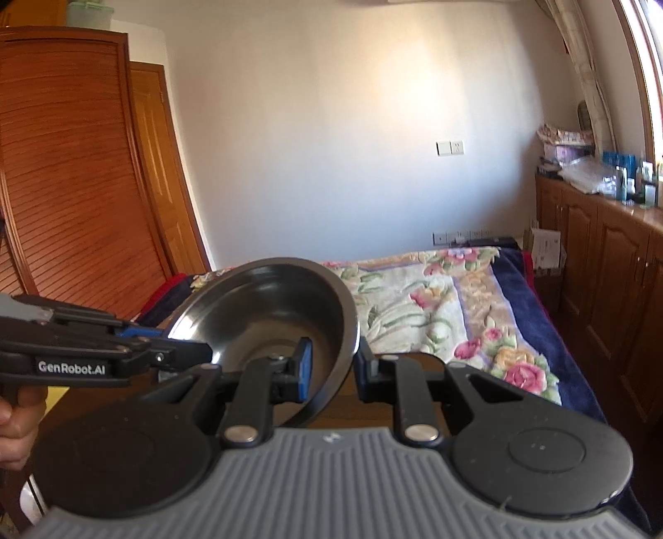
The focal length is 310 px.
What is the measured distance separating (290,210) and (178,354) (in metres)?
2.02

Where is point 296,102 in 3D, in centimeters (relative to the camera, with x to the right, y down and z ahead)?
(-24.7, -111.5, 178.1)

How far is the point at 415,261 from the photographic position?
1246 millimetres

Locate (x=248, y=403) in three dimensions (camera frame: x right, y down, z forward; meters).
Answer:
(-0.020, 0.031, 0.066)

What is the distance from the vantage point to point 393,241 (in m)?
2.04

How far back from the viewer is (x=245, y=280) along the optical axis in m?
0.19

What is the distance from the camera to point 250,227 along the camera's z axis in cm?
222.8

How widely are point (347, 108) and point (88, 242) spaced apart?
5.313 ft

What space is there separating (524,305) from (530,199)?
4.041 ft

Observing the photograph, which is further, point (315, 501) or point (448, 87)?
point (448, 87)

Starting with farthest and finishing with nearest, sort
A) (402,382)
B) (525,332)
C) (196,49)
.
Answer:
1. (196,49)
2. (525,332)
3. (402,382)

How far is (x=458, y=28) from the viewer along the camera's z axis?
134.4cm

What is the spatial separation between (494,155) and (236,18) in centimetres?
204.2

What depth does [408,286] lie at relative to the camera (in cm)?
111.3

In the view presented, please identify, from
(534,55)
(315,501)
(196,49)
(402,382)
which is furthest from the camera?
(196,49)

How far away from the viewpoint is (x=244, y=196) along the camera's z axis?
6.999 feet

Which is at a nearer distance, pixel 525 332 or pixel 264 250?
pixel 525 332

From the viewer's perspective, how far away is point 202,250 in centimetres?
231.2

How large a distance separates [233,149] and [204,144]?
0.894ft

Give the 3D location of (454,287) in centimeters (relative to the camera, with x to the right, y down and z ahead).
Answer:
(42.3, 5.1, 102.1)

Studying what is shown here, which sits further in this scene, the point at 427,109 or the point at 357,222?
the point at 357,222

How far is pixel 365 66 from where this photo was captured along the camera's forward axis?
1.60m

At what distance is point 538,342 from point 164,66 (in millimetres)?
2868
